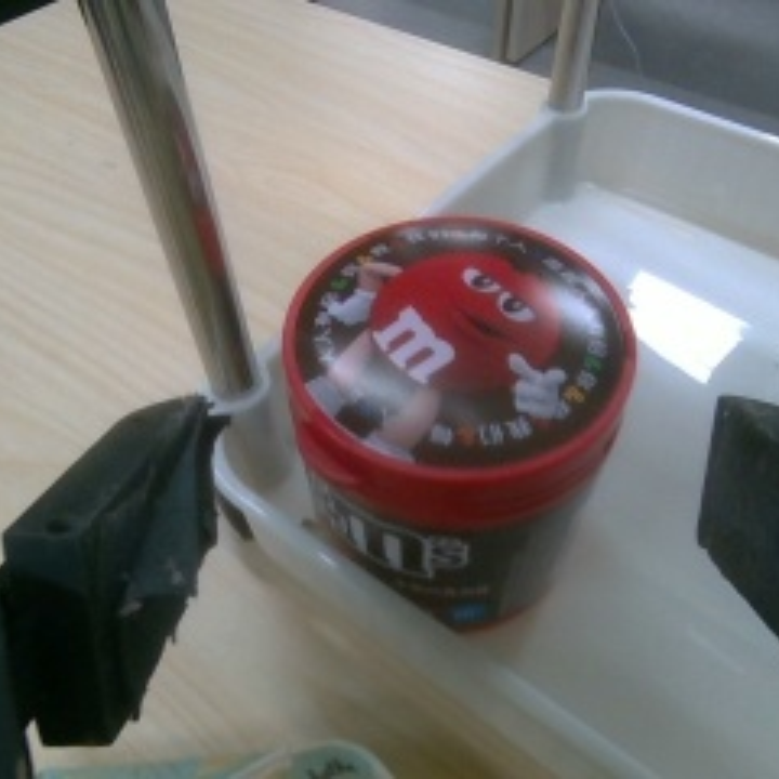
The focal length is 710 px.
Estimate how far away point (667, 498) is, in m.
0.22
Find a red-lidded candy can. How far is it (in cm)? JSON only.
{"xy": [459, 404], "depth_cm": 12.4}
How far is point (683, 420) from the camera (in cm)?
23.7
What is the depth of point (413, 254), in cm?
14.6
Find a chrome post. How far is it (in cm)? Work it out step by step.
Location: (176, 196)
Edges: (146, 203), (210, 181)
Size in pixels = √((210 - 146)² + (203 - 181)²) = 68 px
True size ≈ 1.2 cm
Depth = focal length · true size / size in pixels = 710 · 1.2 / 68 = 12.5 cm
